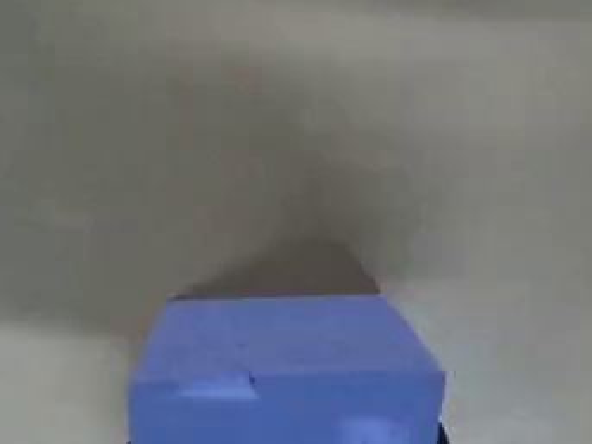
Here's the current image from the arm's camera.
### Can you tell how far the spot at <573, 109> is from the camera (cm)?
Approximately 18.2 cm

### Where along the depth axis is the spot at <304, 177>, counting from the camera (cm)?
Approximately 17.9 cm

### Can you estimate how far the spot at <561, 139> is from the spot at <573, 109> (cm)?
Approximately 0.9 cm

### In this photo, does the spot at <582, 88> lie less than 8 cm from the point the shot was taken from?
No

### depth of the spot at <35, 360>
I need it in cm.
Approximately 18.1 cm

